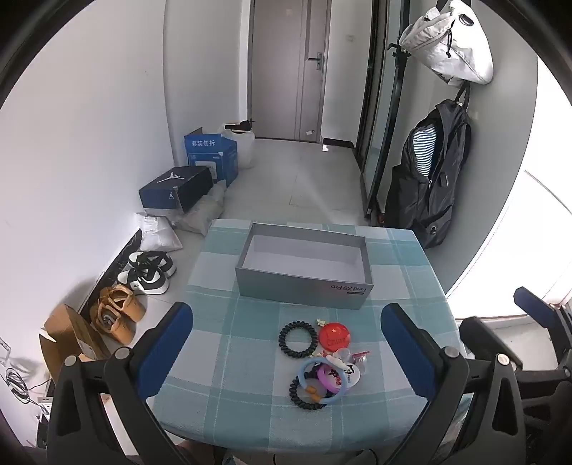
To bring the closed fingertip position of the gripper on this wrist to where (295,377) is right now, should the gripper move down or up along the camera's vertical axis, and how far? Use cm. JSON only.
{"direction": "down", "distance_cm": 12.6}

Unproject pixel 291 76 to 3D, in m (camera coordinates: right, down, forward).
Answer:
(0.068, -1.790, 1.860)

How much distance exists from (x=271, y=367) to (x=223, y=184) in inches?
51.50

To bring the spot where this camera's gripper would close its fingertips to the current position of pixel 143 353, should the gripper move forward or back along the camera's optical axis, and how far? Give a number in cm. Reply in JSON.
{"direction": "back", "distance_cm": 6.9}

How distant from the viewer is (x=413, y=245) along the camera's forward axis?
41.1 centimetres

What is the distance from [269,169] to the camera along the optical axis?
65.70 inches

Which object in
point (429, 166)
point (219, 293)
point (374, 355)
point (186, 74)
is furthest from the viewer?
point (186, 74)

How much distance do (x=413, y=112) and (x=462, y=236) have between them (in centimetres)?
62.4

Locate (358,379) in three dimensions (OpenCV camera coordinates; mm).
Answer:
(84, 156, 208)

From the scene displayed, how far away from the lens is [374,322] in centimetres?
28.7

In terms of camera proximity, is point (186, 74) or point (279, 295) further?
point (186, 74)

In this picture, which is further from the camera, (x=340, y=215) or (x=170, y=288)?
(x=340, y=215)

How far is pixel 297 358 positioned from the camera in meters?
0.25

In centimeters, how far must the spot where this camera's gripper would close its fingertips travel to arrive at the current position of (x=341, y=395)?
15.6

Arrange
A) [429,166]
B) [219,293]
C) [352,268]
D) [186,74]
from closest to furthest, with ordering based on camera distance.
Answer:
[219,293], [352,268], [429,166], [186,74]

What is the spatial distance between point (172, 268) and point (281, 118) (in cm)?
209.3

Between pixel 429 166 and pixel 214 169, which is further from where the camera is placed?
pixel 214 169

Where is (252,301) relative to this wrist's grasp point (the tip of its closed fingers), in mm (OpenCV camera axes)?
(-47, 48, 177)

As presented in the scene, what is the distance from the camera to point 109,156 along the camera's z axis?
65.8 cm

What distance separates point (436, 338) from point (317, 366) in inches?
7.76

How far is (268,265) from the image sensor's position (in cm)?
35.6

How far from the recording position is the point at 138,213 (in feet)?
3.05

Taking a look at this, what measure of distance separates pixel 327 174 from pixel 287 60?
142.7cm

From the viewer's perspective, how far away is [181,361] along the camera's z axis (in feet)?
0.75

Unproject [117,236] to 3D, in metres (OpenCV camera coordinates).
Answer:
(-0.774, -0.031, 0.801)

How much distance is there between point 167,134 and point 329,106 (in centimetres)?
176.0

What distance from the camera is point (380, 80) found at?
3.404 feet
